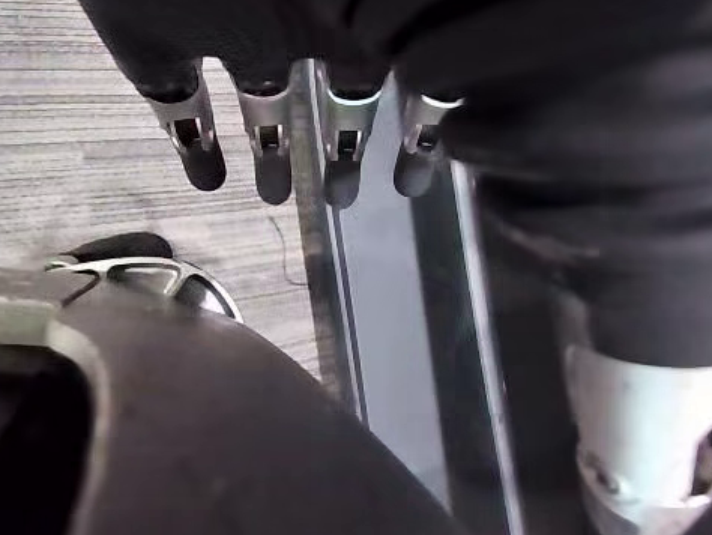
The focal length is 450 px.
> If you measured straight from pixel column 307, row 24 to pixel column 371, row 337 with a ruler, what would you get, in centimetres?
Roughly 47.8 centimetres.
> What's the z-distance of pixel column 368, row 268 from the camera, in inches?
Around 21.3 inches.
